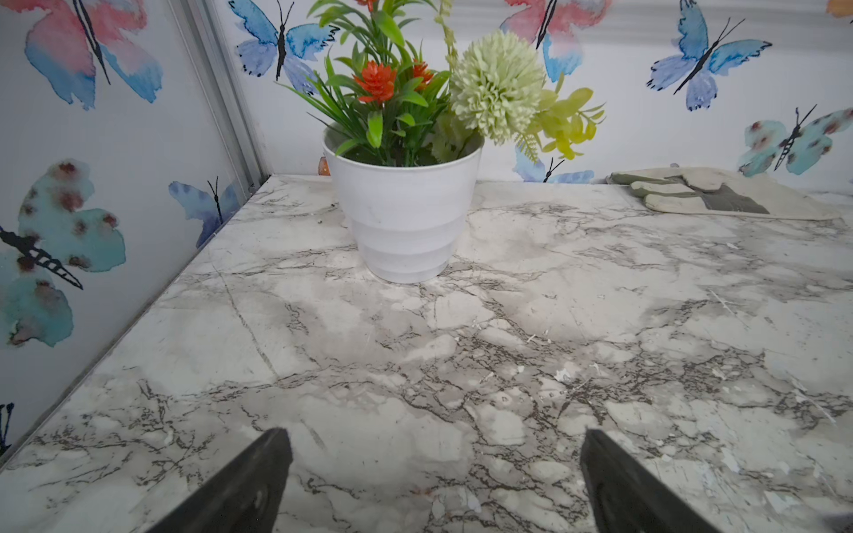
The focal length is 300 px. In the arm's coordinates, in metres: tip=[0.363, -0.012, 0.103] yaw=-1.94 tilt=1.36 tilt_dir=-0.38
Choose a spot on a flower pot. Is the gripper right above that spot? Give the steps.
Flower pot: at (404, 206)
Where the gripper would land: (426, 529)
Error right in the image ≈ -0.019 m
Error up in the image ≈ 0.150 m
Image right, in the arm's axes = (cos(yaw), sin(yaw)) = (cos(-1.94), sin(-1.94)) = (-0.361, -0.933)
Image up, in the arm's axes = (-sin(yaw), cos(yaw)) = (0.933, -0.361)
Move = error right * image right + error up * image up = -0.019 * (-0.361, -0.933) + 0.150 * (0.933, -0.361) = (0.147, -0.036) m
Goal = tip + move = (0.363, -0.012) + (0.147, -0.036) = (0.510, -0.048) m
Distance to move = sqrt(0.147^2 + (-0.036)^2) = 0.151 m
Lined up (within 0.02 m)? 0.151 >= 0.02, so no
